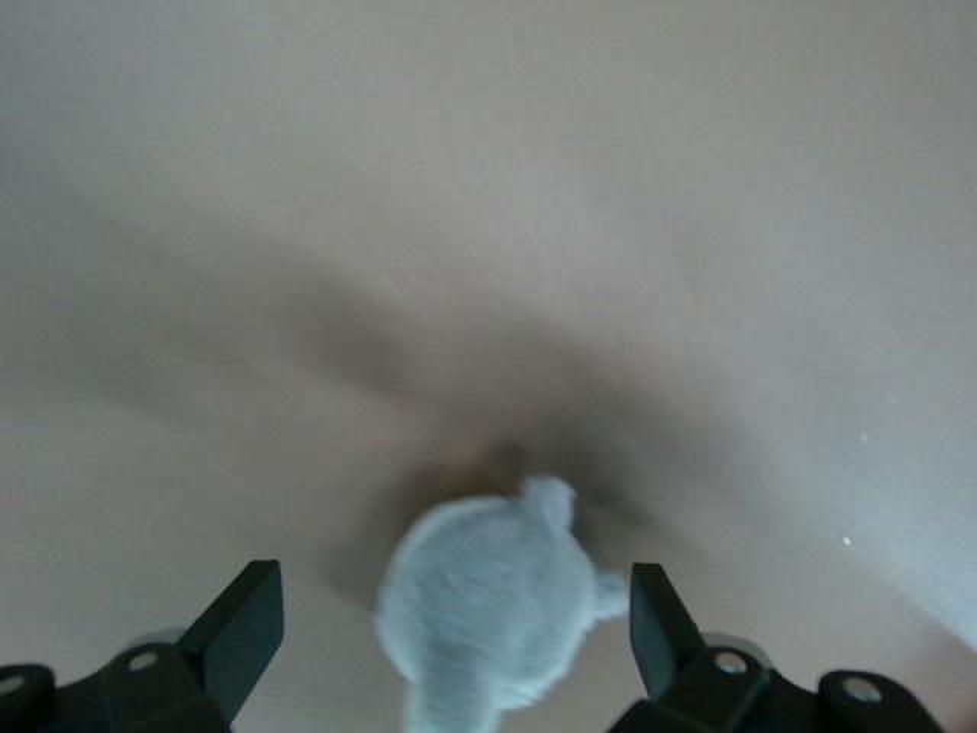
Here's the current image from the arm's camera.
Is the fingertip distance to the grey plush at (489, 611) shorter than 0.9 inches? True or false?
False.
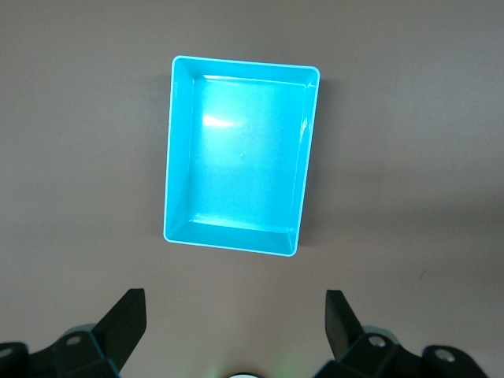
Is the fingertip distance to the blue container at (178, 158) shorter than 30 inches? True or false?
True.
